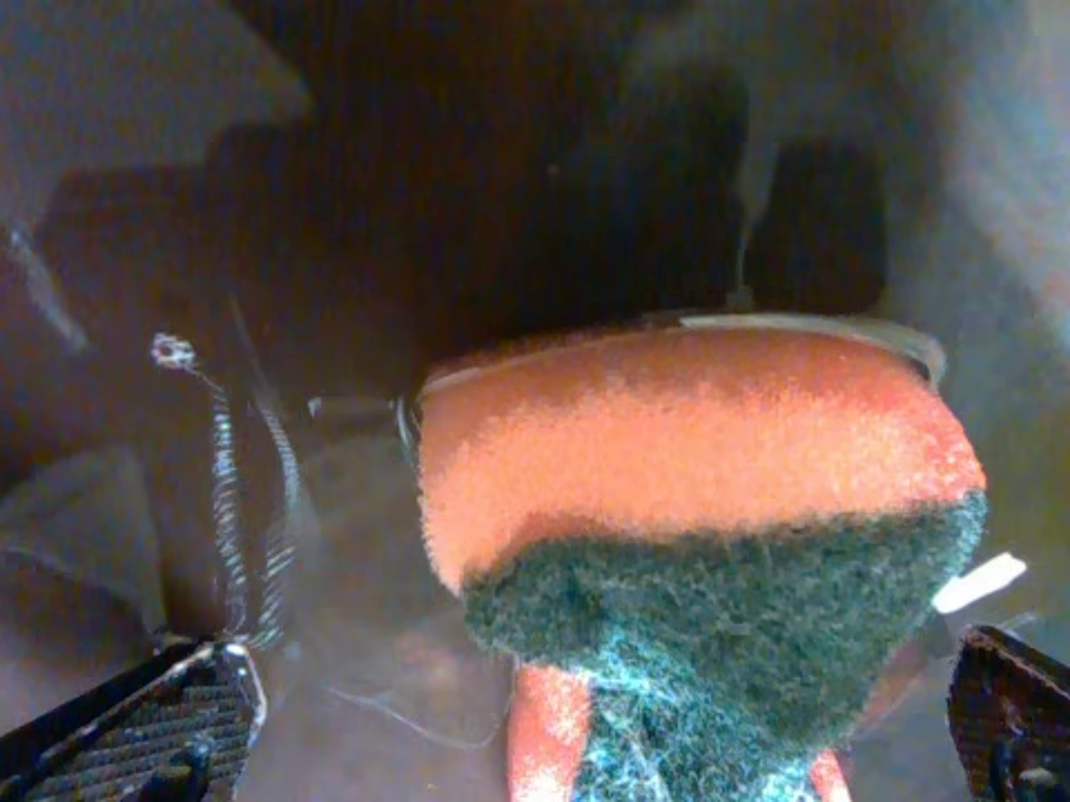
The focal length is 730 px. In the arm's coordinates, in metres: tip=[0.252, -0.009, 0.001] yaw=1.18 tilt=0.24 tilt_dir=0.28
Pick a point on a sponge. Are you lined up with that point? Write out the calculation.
Sponge: at (703, 486)
Where the gripper would land: (598, 663)
Gap right in the image ≈ 0.009 m
Gap up in the image ≈ 0.039 m
Image right, in the arm's axes = (cos(yaw), sin(yaw)) = (cos(1.18), sin(1.18)) = (0.381, 0.925)
Image up, in the arm's axes = (-sin(yaw), cos(yaw)) = (-0.925, 0.381)
Move = gap right × image right + gap up × image up = 0.009 × (0.381, 0.925) + 0.039 × (-0.925, 0.381) = (-0.033, 0.023) m
Target = tip + move = (0.252, -0.009) + (-0.033, 0.023) = (0.219, 0.014) m
Length of the move = √((-0.033)² + 0.023²) = 0.040 m
Lined up (within 0.02 m)? 0.040 ≥ 0.02, so no
